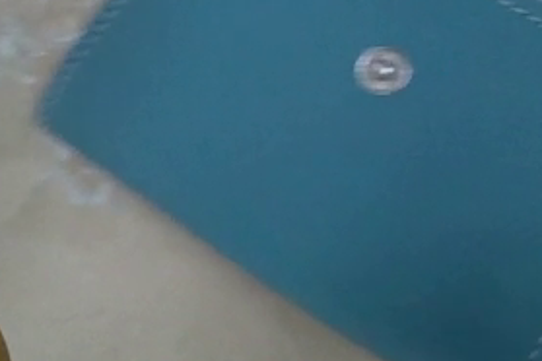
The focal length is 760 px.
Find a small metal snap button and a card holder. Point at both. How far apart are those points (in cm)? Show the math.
Small metal snap button: at (385, 70), depth ≈ 13.8 cm
Card holder: at (410, 115), depth ≈ 13.6 cm
Gap in the image plane ≈ 0.9 cm
Depth gap = 13.8 - 13.6 = 0.2 cm
Straight-line distance = sqrt(gap in the image plane^2 + depth gap^2) = sqrt(0.9^2 + 0.2^2) = 0.9 cm
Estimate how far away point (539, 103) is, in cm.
13.3
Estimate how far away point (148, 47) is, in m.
0.14
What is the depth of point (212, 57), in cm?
14.2
